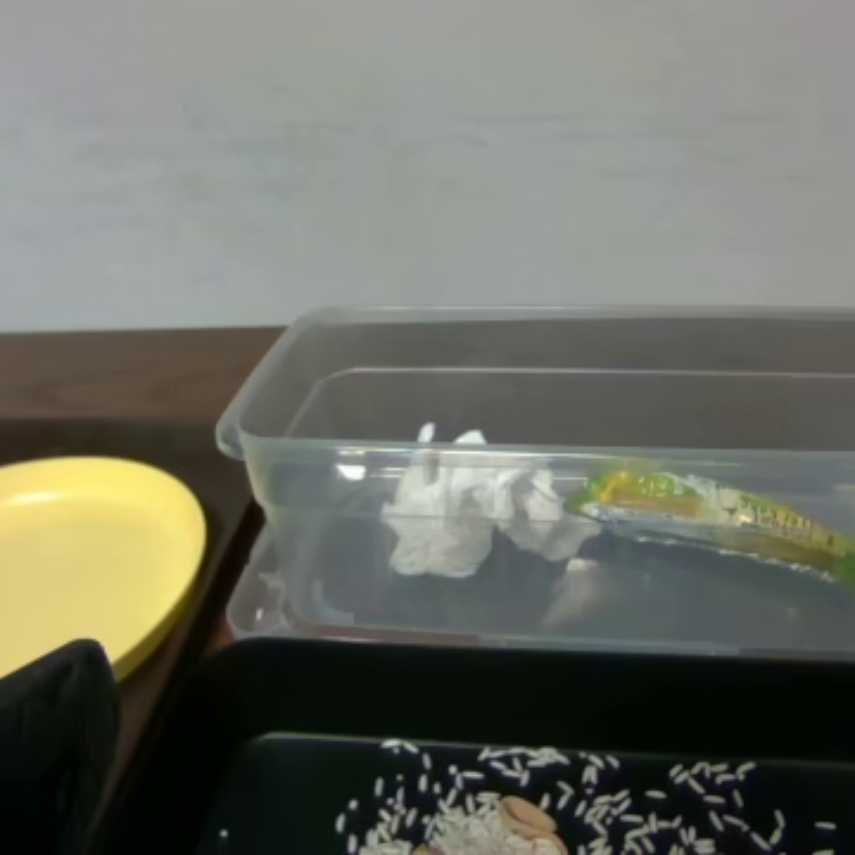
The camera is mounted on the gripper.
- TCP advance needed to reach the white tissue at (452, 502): 6.9 in
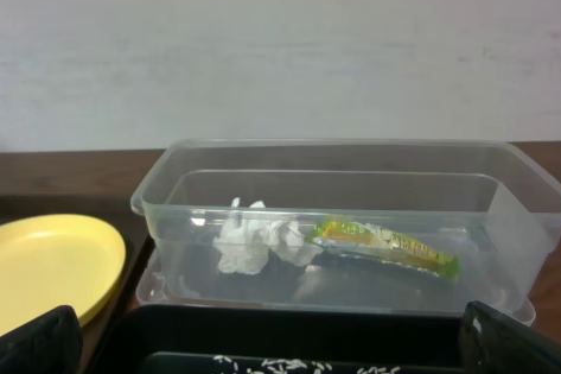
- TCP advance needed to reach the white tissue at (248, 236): 7.0 in
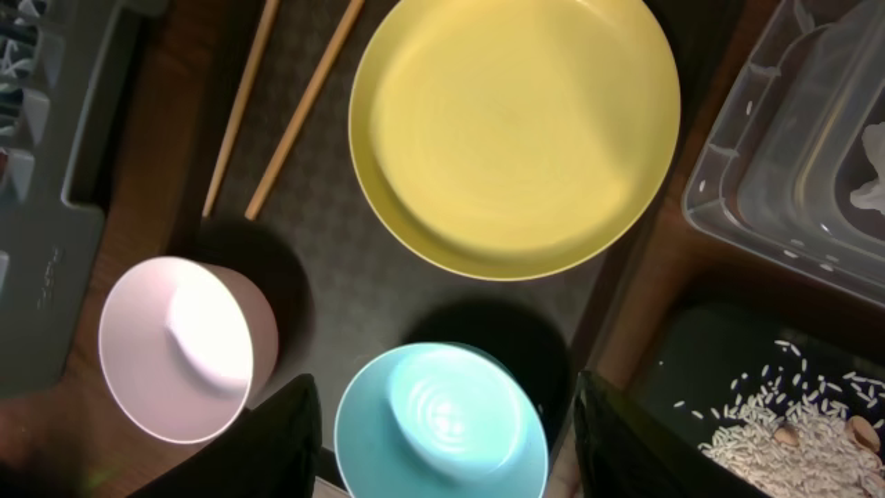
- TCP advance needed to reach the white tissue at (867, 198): 5.4 in
